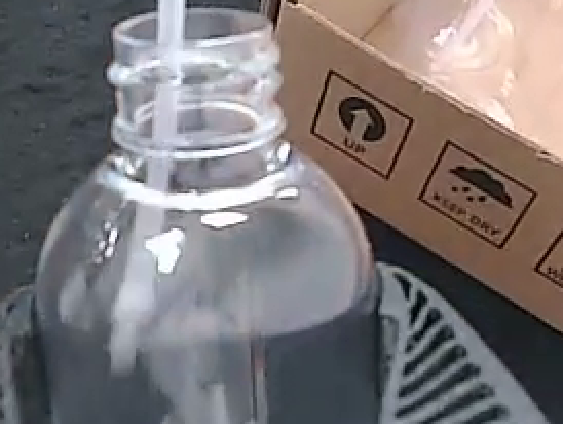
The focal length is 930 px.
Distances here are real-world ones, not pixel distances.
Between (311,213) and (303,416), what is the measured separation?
0.93 inches

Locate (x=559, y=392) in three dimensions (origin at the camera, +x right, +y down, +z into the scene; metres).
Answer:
(0.065, 0.042, 0.225)

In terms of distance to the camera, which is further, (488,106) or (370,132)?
(488,106)

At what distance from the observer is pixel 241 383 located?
10.7cm

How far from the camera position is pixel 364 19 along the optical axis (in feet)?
0.869

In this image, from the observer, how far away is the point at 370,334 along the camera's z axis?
0.116 metres

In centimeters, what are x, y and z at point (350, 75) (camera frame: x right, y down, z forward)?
(1.6, -3.2, 21.8)

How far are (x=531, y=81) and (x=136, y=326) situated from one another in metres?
0.179

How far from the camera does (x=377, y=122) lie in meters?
0.223

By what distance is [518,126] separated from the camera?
264 mm

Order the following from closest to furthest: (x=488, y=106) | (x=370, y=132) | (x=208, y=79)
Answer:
(x=208, y=79) < (x=370, y=132) < (x=488, y=106)

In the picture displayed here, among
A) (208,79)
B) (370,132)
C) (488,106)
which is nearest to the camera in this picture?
(208,79)

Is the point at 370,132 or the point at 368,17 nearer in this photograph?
the point at 370,132

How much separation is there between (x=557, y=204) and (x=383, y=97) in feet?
0.149

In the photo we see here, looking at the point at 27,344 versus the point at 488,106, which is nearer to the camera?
the point at 27,344

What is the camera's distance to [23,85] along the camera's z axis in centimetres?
24.3

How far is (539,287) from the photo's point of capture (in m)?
0.229

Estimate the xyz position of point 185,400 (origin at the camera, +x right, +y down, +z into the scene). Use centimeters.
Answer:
(-1.1, 2.1, 10.7)

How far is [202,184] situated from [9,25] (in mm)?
172

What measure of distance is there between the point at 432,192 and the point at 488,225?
0.050ft

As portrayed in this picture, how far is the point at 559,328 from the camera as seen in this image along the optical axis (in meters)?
0.234

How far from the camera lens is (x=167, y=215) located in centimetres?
10.4

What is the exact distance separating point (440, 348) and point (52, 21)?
18.3 centimetres
